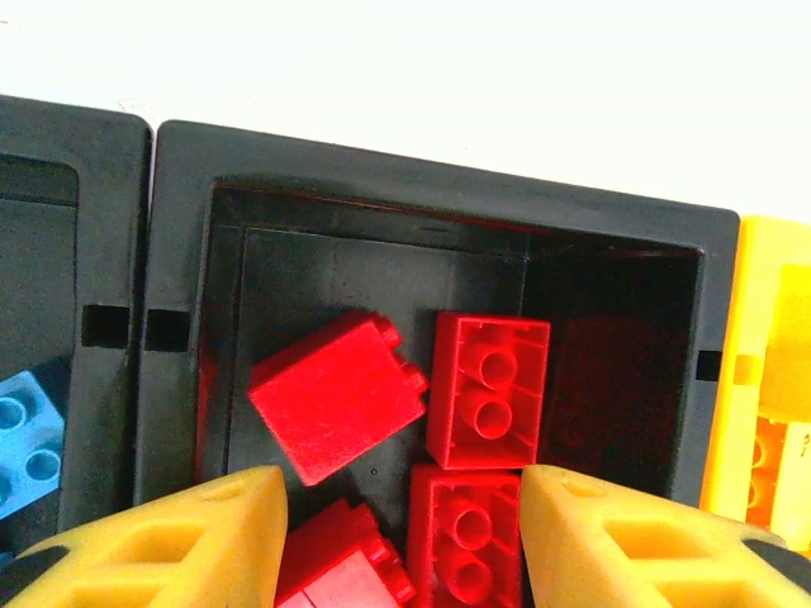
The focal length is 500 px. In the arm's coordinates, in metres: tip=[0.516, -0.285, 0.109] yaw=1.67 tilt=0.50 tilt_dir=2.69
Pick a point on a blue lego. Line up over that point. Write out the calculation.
Blue lego: at (25, 437)
Where the gripper would land: (358, 432)
Offset right in the image ≈ -0.084 m
Offset up in the image ≈ -0.001 m
Image right, in the arm's axes = (cos(yaw), sin(yaw)) = (cos(1.67), sin(1.67)) = (-0.099, 0.995)
Image up, in the arm's axes = (-sin(yaw), cos(yaw)) = (-0.995, -0.099)
Move = offset right × image right + offset up × image up = -0.084 × (-0.099, 0.995) + (-0.001) × (-0.995, -0.099) = (0.009, -0.083) m
New position = tip + move = (0.516, -0.285) + (0.009, -0.083) = (0.525, -0.368) m
Length of the move = √(0.009² + (-0.083)²) = 0.083 m
Lined up already (within 0.02 m)? 0.083 ≥ 0.02, so no
